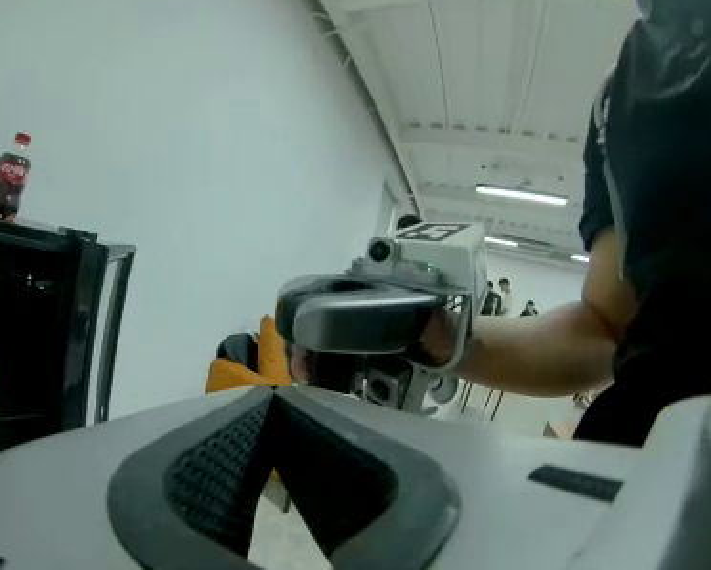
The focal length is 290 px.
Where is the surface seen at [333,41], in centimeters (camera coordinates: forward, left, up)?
(167.9, 4.6, 173.3)

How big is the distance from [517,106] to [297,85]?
2.095 m

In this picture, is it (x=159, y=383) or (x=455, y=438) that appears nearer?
(x=455, y=438)

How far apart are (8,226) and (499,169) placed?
434.4cm

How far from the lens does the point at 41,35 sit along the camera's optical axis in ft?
0.893

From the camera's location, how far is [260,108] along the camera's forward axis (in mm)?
1160

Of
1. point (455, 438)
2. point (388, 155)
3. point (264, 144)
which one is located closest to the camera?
point (455, 438)

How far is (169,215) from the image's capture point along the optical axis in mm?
841

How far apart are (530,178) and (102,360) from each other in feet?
15.047

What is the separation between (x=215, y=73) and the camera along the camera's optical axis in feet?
2.822

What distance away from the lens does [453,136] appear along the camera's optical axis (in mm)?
2995

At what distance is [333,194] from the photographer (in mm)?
2085

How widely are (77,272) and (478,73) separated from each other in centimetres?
281.8

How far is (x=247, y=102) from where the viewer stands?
1.073 meters

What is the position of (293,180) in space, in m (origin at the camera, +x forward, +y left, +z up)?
(1.550, 0.334, 0.595)

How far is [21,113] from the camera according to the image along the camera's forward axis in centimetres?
31.3

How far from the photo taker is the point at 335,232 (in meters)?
2.245

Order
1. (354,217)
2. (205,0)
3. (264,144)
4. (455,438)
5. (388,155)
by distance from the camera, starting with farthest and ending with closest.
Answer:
(388,155) → (354,217) → (264,144) → (205,0) → (455,438)

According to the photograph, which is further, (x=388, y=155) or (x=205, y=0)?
(x=388, y=155)

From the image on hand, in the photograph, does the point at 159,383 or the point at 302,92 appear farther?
the point at 302,92

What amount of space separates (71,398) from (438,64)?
2.835 meters

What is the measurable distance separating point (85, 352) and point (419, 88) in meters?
2.971

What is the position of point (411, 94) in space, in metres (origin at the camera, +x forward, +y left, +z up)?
(2.458, -0.621, 1.744)
